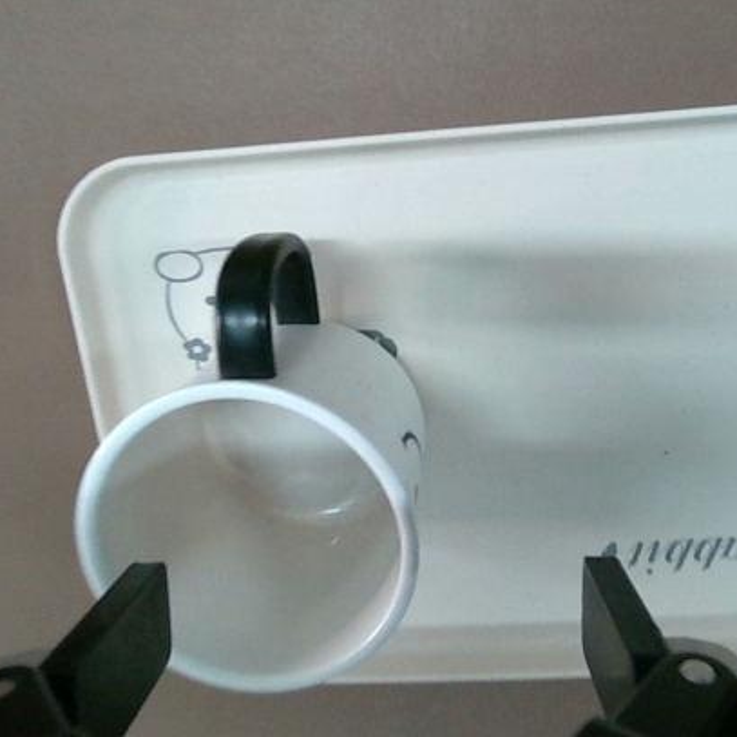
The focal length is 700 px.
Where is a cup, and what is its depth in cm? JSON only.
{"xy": [267, 478], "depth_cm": 27.6}
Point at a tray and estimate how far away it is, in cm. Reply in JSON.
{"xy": [658, 315], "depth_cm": 26.0}
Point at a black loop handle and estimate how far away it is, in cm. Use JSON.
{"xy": [267, 274], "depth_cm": 19.8}
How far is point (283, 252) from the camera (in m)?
0.21
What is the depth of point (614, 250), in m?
0.26
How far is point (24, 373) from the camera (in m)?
0.28
